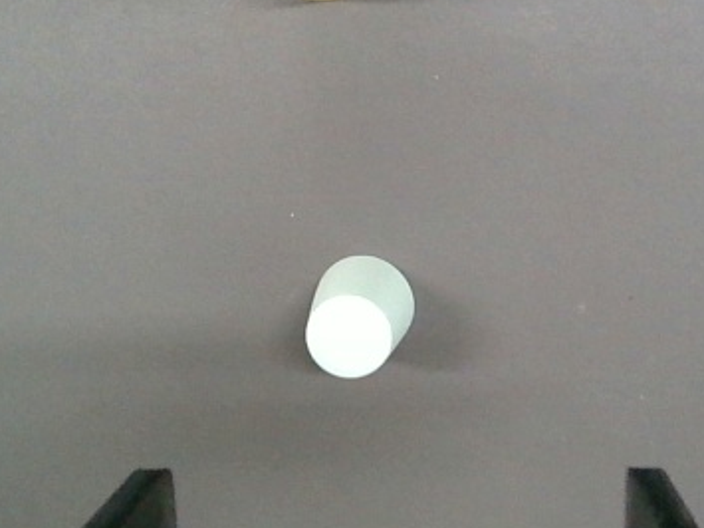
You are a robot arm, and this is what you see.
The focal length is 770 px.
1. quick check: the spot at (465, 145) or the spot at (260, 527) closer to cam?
The spot at (465, 145) is closest.
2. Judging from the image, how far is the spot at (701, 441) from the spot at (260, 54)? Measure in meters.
About 0.442 m apart.
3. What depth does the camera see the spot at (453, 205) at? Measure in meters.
That's 0.562 m.
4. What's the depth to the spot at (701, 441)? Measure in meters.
Approximately 0.571 m.
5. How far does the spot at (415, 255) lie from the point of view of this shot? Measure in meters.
The camera is 0.574 m from the spot at (415, 255).
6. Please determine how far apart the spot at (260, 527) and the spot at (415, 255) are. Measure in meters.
About 0.257 m.
